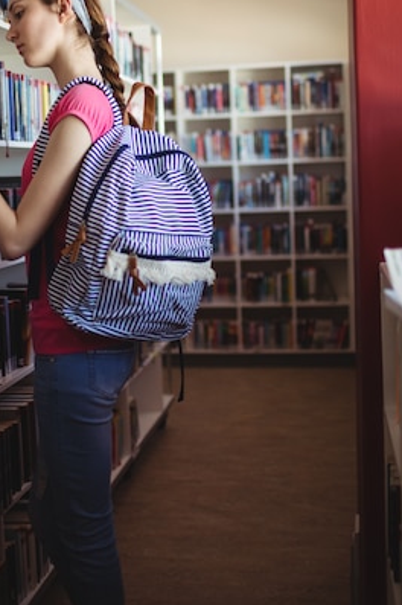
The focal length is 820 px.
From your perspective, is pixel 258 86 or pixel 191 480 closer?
pixel 191 480

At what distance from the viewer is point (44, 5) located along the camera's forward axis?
5.41 feet

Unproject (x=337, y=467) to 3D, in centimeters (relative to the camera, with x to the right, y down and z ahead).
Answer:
(58, 69, 358)

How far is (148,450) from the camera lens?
3830 mm

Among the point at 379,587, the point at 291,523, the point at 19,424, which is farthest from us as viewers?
the point at 291,523

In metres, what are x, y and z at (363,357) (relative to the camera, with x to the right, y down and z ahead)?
(0.38, 0.13, 1.98)

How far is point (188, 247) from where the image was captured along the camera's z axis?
5.23ft

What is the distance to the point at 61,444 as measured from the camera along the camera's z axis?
1613 millimetres

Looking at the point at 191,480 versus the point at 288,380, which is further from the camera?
the point at 288,380

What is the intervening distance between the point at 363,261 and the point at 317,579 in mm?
1171

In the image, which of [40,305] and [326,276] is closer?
[40,305]

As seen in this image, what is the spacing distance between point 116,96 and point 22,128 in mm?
868

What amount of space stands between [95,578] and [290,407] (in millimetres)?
2941

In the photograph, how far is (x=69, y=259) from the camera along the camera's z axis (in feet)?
5.01

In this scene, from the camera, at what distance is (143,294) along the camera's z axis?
1547 mm

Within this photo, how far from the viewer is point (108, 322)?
61.2 inches

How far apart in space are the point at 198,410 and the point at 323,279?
1627 millimetres

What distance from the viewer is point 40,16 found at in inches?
65.0

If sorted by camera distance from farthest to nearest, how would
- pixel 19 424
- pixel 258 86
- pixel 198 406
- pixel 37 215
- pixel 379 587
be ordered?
pixel 258 86, pixel 198 406, pixel 19 424, pixel 379 587, pixel 37 215

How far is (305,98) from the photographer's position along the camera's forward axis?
5.56 meters

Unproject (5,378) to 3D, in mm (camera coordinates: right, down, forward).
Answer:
(-554, 215, 2330)

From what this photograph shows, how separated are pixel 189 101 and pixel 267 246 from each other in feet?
3.79

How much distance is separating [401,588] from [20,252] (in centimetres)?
93
